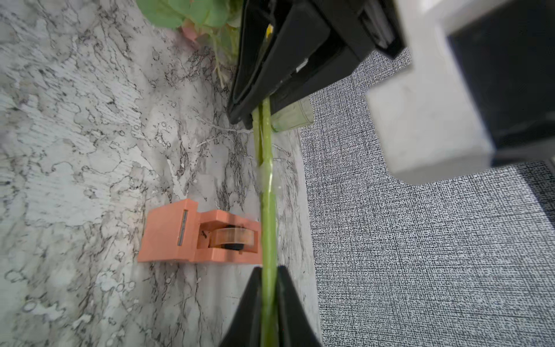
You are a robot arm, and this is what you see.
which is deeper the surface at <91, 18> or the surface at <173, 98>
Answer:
the surface at <173, 98>
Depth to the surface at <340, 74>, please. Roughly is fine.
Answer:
roughly 4 in
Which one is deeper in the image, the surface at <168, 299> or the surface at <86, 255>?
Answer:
the surface at <168, 299>
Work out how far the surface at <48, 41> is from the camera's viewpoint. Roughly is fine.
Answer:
roughly 6 in
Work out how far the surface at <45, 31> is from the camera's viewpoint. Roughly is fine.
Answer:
roughly 6 in
